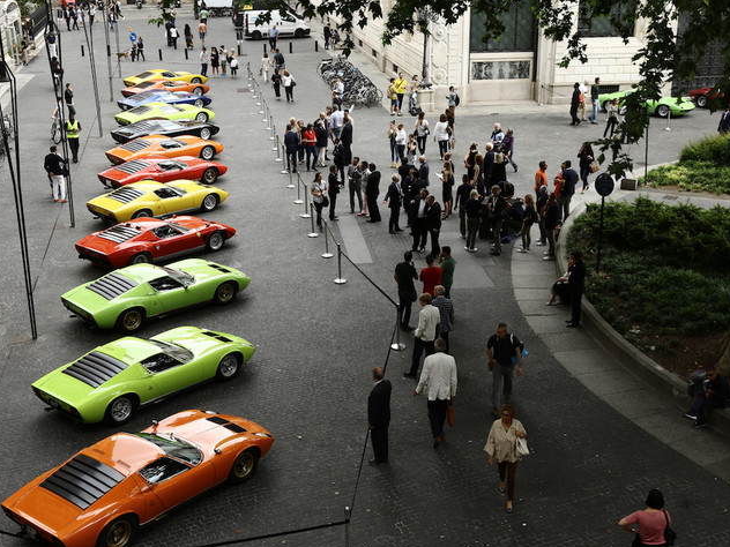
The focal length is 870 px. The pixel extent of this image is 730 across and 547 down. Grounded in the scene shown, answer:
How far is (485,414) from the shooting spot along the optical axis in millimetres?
12756

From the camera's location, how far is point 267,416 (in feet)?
41.9

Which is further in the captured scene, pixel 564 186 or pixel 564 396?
pixel 564 186

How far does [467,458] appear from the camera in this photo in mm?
11585

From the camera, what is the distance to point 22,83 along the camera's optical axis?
1634 inches

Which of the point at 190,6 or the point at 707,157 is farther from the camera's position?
the point at 190,6

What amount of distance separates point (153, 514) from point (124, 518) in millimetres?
403

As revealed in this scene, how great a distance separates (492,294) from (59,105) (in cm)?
1722

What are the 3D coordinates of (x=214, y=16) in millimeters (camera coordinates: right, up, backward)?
(-12042, 20538, -69342)

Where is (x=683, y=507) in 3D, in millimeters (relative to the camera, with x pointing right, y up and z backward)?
(3874, -2847, -10570)

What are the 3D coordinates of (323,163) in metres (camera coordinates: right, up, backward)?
(-1.29, 3.46, -27.26)

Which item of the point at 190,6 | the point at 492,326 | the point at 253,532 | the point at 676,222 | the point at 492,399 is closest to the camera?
the point at 253,532

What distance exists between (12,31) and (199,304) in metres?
34.7

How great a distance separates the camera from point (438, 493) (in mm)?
10812

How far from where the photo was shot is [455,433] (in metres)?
12.2

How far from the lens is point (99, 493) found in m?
9.76

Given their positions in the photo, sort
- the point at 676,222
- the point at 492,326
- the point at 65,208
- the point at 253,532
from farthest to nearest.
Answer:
the point at 65,208, the point at 676,222, the point at 492,326, the point at 253,532

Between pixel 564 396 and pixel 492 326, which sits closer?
pixel 564 396

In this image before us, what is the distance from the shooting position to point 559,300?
16.9 meters

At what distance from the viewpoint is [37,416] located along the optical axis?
12803mm

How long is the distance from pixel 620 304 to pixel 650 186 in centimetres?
939

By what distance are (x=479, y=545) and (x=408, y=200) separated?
12.1m

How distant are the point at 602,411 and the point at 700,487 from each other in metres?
2.14
